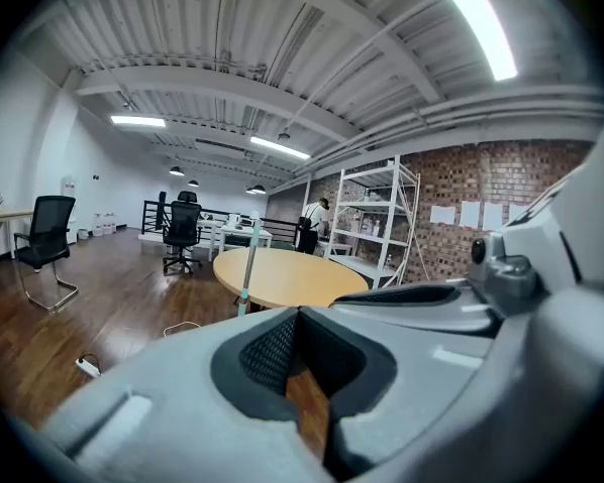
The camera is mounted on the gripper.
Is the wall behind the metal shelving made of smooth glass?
No, it's brick.
am i right that pixel (427, 173) is further from camera than pixel (277, 152)
(yes/no)
no
For pixel (344, 198) and pixel (278, 106), whose distance to the camera is larger?
I'd go with pixel (344, 198).
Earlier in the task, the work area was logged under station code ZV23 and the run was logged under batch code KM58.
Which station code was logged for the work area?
ZV23
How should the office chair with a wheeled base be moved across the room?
Push it slowly by its backrest so it rolls on its wheels, keeping clear of any cables on the floor.
what is distance of the point at pixel (246, 273) to the camera
Depth: 0.52 meters.
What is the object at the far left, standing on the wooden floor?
It is a black chair with armrests and a shiny metal frame.
